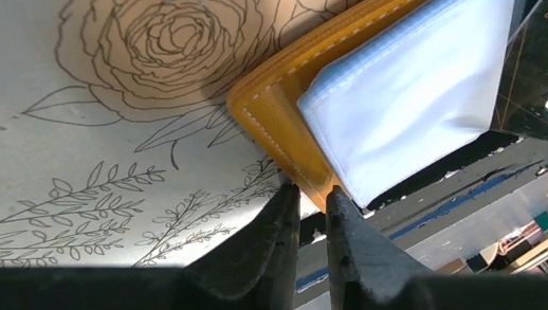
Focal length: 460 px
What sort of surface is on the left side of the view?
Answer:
A pale surface with line drawings of plants
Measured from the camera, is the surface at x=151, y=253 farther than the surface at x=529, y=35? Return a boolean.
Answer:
True
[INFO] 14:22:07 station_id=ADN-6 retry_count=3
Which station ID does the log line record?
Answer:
The log line records the station ID as ADN-6.
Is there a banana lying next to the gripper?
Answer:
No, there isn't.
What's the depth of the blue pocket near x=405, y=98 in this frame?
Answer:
Approx. 11.3 cm
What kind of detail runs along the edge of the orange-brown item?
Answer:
A line of light-coloured stitching runs along its edge.
